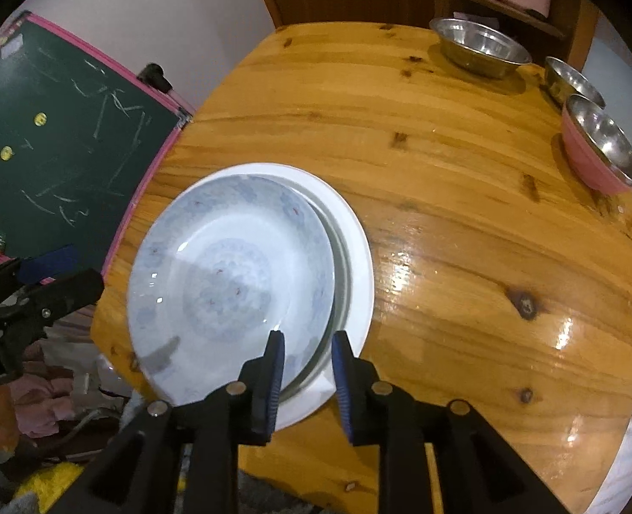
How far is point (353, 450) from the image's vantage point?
14.7cm

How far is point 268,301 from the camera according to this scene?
0.18 metres

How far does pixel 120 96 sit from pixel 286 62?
411mm

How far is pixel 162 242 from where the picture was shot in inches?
8.27

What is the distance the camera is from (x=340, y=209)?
18.9 centimetres

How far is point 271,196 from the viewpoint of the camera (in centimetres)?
19.3

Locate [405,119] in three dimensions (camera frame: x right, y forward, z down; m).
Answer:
(0.092, 0.231, -0.141)

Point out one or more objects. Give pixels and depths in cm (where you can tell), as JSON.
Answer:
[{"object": "white plate", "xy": [356, 250], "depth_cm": 17.5}, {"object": "pink bowl", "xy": [597, 147]}, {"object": "patterned plate", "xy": [229, 283], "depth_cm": 19.4}, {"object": "large steel bowl", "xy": [481, 47]}, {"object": "small steel bowl", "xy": [571, 81]}]

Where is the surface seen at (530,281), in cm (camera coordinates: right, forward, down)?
(17.2, 15.6, 1.7)

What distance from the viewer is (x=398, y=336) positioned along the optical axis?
0.17m

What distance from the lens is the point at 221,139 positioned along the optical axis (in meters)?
0.28

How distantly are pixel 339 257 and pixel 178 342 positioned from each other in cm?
14.7

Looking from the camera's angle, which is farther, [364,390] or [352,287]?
[352,287]

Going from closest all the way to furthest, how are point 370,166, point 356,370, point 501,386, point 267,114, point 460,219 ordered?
point 356,370, point 501,386, point 460,219, point 370,166, point 267,114

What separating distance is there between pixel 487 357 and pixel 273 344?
0.15m

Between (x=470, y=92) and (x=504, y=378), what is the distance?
0.31 metres

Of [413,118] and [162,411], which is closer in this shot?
[162,411]

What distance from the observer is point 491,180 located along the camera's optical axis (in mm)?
190
